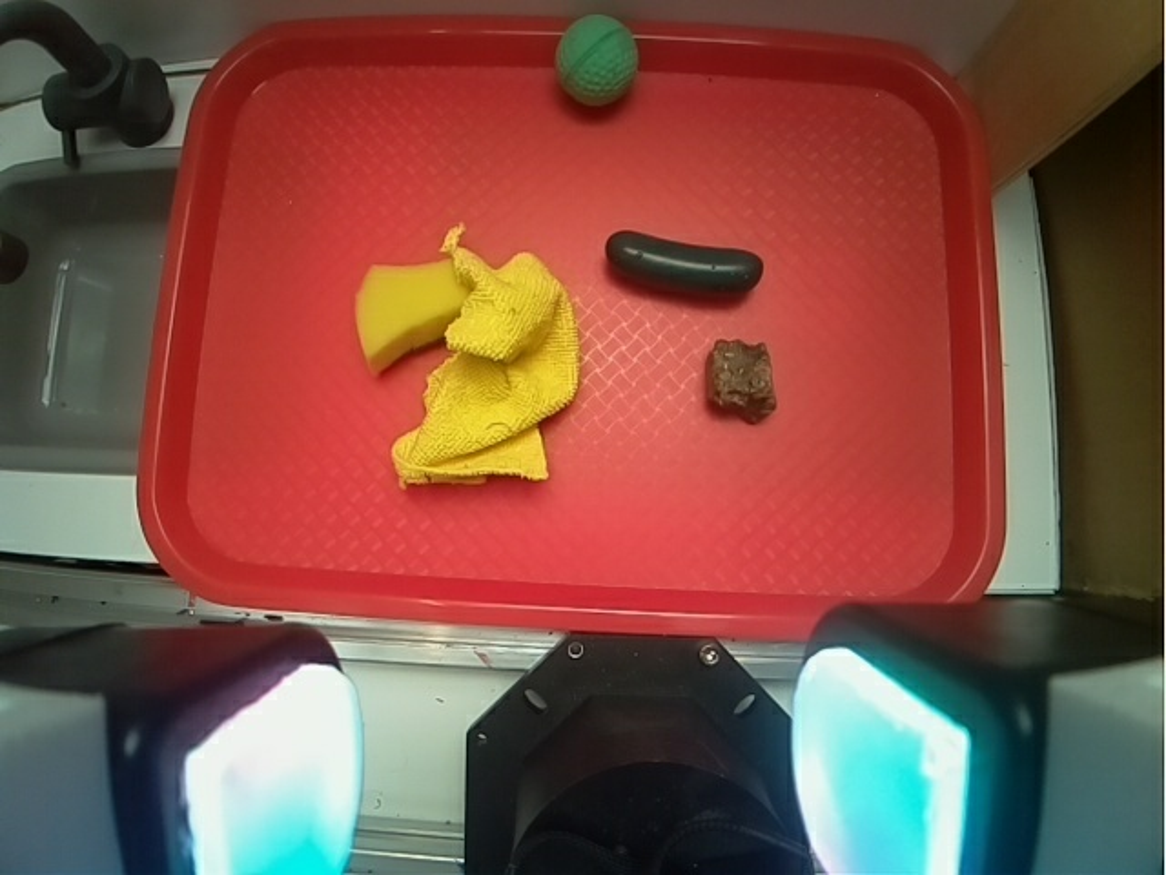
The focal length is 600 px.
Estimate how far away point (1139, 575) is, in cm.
24.1
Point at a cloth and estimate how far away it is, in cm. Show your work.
Pixel: (494, 372)
Edge pixels: (469, 481), (525, 253)
Size in pixels = sqrt((525 - 469)^2 + (481 - 253)^2) = 235 px
True size: about 10.4 cm
Depth = focal length * true size / size in pixels = 600 * 10.4 / 235 = 26.6 cm
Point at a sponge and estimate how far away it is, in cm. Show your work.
Pixel: (403, 316)
Edge pixels: (384, 264), (427, 345)
Size in pixels = sqrt((427 - 384)^2 + (345 - 264)^2) = 92 px
True size: about 4.4 cm
Depth = focal length * true size / size in pixels = 600 * 4.4 / 92 = 28.7 cm
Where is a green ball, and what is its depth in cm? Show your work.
Pixel: (600, 59)
Edge pixels: (556, 61), (638, 61)
Size in pixels = 638 - 556 = 82 px
True size: about 4.0 cm
Depth = focal length * true size / size in pixels = 600 * 4.0 / 82 = 29.3 cm
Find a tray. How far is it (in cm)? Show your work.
Pixel: (877, 494)
Edge pixels: (158, 308), (997, 343)
Size in pixels = sqrt((997 - 158)^2 + (343 - 308)^2) = 840 px
True size: about 41.3 cm
Depth = focal length * true size / size in pixels = 600 * 41.3 / 840 = 29.5 cm
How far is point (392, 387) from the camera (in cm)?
29.6
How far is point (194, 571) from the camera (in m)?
0.276
